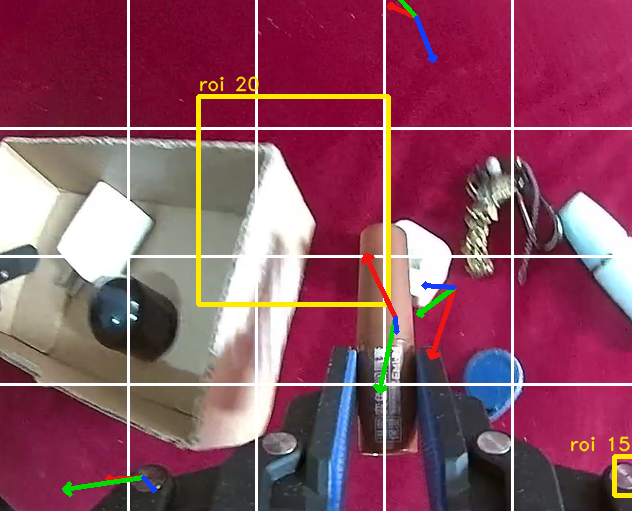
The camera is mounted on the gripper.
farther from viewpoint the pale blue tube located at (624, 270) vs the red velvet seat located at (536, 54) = the red velvet seat
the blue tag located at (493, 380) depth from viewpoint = 17.8 cm
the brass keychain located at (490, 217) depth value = 20.0 cm
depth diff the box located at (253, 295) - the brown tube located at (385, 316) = 4.2 cm
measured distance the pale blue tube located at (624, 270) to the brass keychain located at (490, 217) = 7.1 cm
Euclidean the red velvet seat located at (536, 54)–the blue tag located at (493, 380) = 20.1 cm
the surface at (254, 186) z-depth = 19.8 cm
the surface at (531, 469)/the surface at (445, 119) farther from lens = the surface at (445, 119)
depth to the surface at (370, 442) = 10.9 cm
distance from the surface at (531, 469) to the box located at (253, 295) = 12.0 cm
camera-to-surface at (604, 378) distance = 16.8 cm
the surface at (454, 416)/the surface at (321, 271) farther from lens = the surface at (321, 271)
